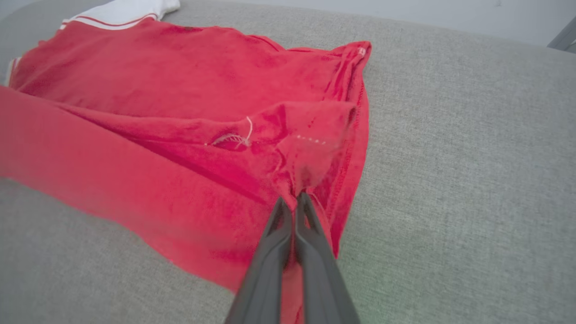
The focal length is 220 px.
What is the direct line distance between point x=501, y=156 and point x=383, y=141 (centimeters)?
That's roughly 9.0 centimeters.
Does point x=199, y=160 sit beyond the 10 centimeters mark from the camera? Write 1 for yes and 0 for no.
1
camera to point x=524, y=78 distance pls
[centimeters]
Estimated at 19.6 centimeters.
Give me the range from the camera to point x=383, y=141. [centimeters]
17.6 centimeters.
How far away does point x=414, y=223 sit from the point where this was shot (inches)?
Point x=414, y=223 sits about 5.9 inches away.
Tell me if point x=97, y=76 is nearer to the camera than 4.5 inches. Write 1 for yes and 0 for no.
0
